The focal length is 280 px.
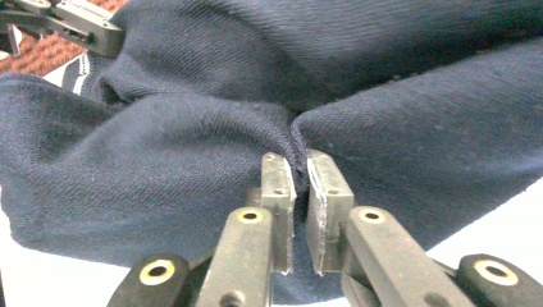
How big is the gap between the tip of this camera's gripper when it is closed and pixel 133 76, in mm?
121

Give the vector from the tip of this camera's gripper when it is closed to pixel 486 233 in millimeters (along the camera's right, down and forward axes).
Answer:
(102, 35, 31)

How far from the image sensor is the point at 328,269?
0.081 meters

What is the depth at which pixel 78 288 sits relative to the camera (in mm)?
170

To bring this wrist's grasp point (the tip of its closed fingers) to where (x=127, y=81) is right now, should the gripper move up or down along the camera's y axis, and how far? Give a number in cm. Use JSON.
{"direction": "up", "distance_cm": 5.1}

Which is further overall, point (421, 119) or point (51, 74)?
point (51, 74)

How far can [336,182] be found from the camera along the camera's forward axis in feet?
0.263

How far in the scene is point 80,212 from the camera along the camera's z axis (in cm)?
10.0

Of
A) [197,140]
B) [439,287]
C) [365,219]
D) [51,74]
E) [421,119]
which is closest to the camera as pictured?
[439,287]

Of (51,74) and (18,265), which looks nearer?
(18,265)

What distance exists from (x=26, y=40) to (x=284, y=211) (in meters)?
0.384

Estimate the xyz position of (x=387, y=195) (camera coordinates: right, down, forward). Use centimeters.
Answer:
(4.5, 1.6, 10.7)

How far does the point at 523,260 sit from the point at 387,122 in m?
0.112

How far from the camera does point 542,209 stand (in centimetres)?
14.4

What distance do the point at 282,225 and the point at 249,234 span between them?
0.64 inches

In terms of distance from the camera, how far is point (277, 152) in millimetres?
100

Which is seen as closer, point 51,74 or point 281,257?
point 281,257

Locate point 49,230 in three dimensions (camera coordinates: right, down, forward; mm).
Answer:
(-85, 30, 105)

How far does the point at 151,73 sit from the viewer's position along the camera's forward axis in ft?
0.550

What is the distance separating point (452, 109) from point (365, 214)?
49 mm

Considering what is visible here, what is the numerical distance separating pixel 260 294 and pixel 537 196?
0.577ft

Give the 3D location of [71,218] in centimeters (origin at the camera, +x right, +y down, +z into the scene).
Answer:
(-7.4, 2.4, 10.2)

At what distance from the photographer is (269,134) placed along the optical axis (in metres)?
0.100

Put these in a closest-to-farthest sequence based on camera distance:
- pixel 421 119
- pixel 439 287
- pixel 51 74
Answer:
pixel 439 287 → pixel 421 119 → pixel 51 74

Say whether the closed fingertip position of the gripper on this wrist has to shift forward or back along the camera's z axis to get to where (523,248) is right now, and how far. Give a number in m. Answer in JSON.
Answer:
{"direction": "forward", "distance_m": 0.023}

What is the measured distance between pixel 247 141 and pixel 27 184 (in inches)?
3.31

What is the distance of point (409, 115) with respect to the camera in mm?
90
